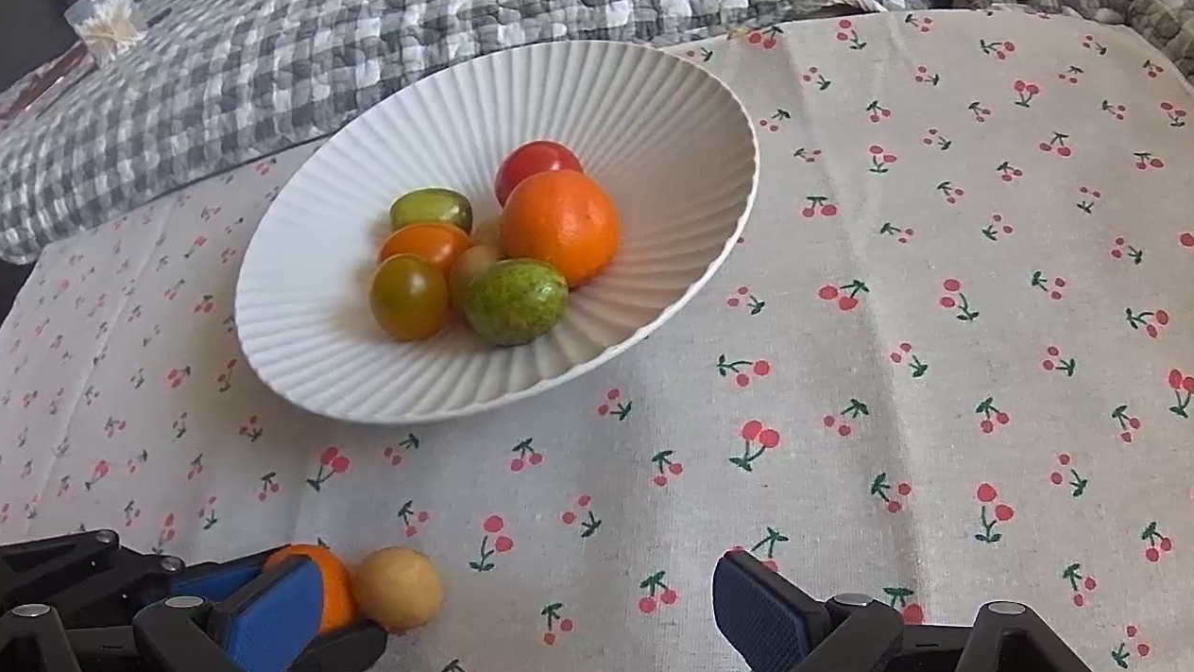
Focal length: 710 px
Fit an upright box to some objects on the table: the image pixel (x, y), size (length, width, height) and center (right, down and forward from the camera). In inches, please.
light brown ball: [400, 589], [0.9, 0.9, 0.8], [-2.3, 3.0, 7.7] in

